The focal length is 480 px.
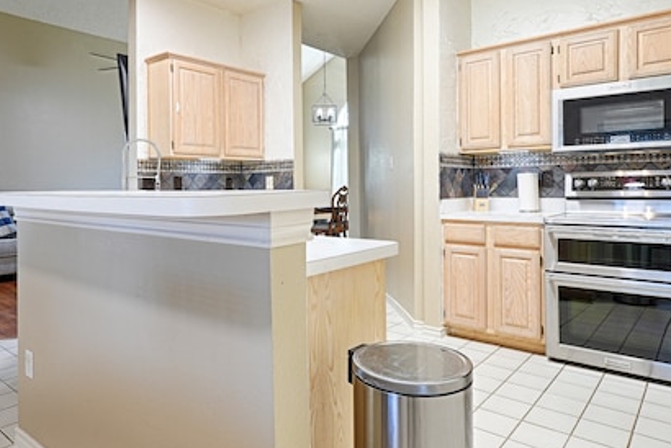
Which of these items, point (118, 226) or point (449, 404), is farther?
point (118, 226)

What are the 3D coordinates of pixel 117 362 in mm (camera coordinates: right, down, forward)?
(-715, 453, 1589)

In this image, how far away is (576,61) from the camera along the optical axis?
10.1ft

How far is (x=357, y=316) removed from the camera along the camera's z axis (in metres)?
1.49

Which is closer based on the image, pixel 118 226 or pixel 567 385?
pixel 118 226

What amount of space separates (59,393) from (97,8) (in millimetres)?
5408

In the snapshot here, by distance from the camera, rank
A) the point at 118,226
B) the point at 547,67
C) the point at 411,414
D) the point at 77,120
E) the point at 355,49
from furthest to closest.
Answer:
1. the point at 77,120
2. the point at 355,49
3. the point at 547,67
4. the point at 118,226
5. the point at 411,414

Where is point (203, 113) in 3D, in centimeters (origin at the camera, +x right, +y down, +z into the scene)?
(-111, -94, 405)

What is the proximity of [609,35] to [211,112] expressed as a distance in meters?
3.04

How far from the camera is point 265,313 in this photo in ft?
3.66

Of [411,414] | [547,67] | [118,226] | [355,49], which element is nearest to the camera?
[411,414]

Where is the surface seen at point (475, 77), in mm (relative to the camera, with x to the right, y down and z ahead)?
(1064, -1112, 3552)

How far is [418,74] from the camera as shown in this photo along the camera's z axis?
11.9ft

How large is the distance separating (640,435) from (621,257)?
1.01 meters

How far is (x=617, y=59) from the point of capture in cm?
295

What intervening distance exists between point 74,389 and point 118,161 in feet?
21.6

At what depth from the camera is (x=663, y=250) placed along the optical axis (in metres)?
2.54

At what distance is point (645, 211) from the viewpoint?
3034 mm

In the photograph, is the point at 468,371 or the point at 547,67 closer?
the point at 468,371

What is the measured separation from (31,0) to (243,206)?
6.32 metres

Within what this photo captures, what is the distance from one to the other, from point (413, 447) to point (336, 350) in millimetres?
361

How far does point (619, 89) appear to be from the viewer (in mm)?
2876

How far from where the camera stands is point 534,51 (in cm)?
326
